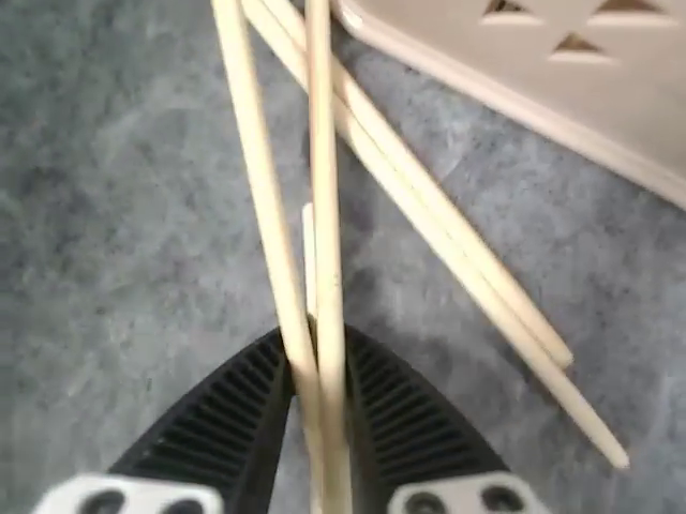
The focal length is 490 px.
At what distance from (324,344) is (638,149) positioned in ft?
0.291

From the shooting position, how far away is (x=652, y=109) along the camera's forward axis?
0.335 feet

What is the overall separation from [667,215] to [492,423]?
0.234ft

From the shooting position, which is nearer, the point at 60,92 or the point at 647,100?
the point at 647,100

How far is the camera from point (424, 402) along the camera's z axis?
9.9cm

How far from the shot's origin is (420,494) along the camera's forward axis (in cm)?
7.4

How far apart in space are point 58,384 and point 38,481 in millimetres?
26

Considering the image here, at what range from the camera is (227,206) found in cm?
12.7

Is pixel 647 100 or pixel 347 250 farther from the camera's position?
pixel 347 250

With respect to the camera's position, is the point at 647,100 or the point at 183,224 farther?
the point at 183,224

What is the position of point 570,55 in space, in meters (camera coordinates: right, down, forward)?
(0.047, -0.040, 0.100)

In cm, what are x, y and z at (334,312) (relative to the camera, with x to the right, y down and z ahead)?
(-0.1, 1.3, 10.9)

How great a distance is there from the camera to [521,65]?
0.365ft

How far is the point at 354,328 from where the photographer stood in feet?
0.406

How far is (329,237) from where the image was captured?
10.8cm

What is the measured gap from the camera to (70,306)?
12.8 centimetres

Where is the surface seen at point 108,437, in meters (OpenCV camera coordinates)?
(-0.060, 0.048, 0.128)

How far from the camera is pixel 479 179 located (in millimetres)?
128

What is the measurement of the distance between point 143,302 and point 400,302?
6.7 centimetres

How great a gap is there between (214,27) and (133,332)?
8.3cm

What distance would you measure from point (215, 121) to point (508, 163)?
77 mm
